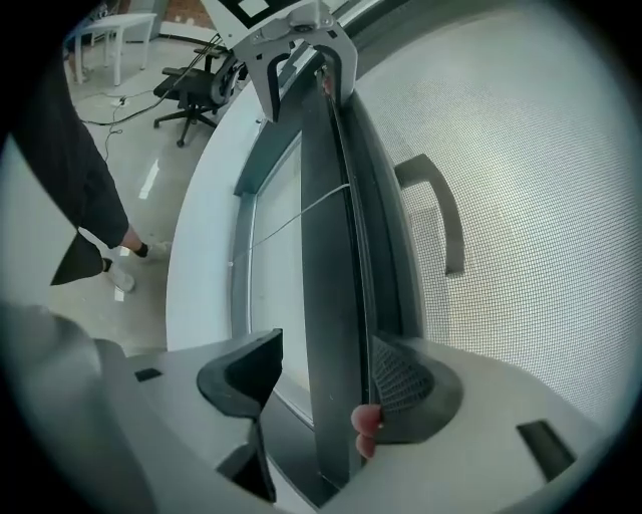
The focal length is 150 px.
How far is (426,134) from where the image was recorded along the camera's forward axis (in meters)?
0.13

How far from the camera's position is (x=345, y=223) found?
121mm

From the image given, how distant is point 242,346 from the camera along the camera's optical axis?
0.06 meters

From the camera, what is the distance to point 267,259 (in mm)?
585

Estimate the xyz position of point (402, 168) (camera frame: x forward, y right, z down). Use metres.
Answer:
(0.137, 0.085, -0.097)

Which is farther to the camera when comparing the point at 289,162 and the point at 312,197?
the point at 289,162

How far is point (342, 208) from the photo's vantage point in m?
0.12

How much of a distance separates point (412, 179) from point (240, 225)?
769 millimetres

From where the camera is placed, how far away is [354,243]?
0.11 meters

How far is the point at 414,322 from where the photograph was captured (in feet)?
0.29

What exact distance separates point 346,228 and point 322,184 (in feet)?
0.19

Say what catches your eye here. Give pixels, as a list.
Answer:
- office chair (196, 86)

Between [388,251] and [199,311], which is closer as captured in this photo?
[388,251]

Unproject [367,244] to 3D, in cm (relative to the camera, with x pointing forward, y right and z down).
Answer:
(11.3, 3.4, -1.1)

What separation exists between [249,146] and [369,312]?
1139 millimetres

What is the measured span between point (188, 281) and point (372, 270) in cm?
77.0

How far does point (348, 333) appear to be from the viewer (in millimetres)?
106

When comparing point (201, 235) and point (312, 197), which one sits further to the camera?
point (201, 235)
